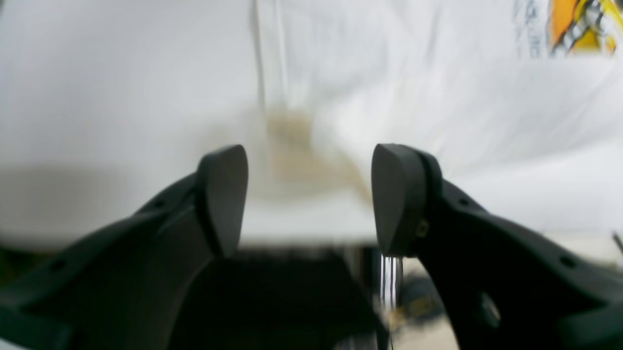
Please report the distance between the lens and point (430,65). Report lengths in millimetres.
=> Close to 243 millimetres.
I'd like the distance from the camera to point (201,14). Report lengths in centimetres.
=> 22.4 centimetres from the camera.
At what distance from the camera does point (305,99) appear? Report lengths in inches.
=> Roughly 9.1 inches.
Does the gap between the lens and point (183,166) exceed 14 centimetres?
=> Yes
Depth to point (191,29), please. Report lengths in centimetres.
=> Looks like 22.4 centimetres.
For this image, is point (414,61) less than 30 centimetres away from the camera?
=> Yes
